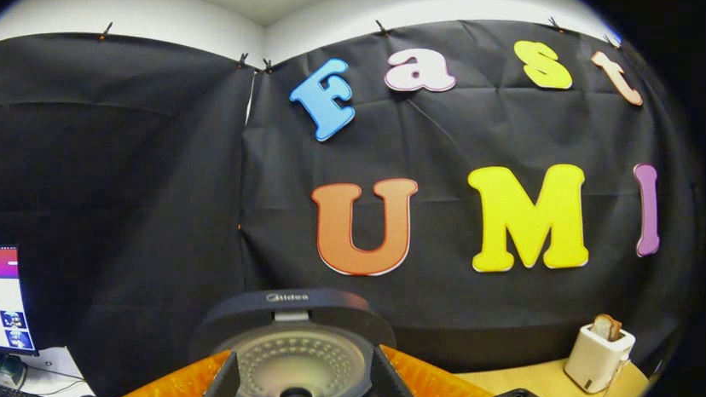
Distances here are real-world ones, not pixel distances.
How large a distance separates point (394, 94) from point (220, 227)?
27.49 inches

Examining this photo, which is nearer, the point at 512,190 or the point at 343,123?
the point at 512,190

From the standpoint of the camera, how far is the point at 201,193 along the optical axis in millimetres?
744

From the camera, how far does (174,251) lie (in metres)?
0.645

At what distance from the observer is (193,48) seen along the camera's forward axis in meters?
0.755

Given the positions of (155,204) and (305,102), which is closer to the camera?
(155,204)

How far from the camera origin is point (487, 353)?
53.1 cm

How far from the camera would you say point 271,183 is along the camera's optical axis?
81.4 centimetres

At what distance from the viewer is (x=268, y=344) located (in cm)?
19.1

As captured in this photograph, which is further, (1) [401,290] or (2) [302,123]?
(2) [302,123]

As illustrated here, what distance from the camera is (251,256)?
77.5 centimetres

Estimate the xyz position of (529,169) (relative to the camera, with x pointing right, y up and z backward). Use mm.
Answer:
(422, 97, -547)

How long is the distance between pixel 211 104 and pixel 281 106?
251 mm

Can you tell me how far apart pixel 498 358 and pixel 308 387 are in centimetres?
58.9

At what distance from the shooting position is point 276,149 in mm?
848

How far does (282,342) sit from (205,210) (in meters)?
0.683

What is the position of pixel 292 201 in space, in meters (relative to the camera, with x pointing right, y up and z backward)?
(-0.179, -0.008, -0.786)

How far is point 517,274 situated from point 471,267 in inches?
4.79

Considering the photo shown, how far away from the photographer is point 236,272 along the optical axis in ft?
2.467

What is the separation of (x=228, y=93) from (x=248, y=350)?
38.85 inches

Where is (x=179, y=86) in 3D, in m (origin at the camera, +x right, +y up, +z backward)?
(-0.554, 0.467, -0.712)
